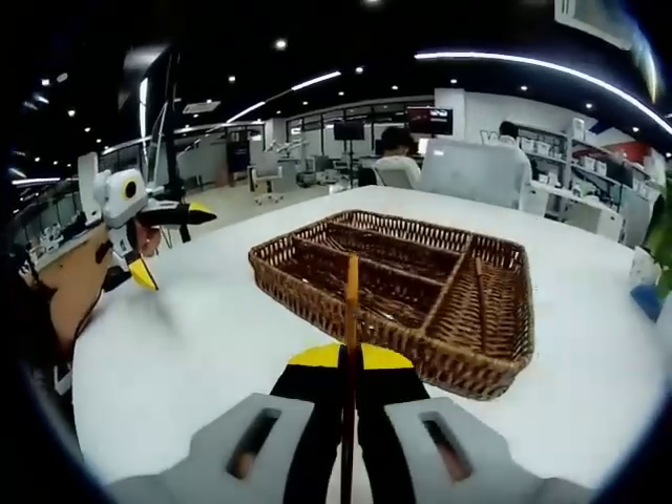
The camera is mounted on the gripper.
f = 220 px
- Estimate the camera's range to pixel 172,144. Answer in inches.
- ~20 in.
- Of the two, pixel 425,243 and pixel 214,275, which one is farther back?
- Pixel 425,243.
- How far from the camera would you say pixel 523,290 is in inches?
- ~8 in.
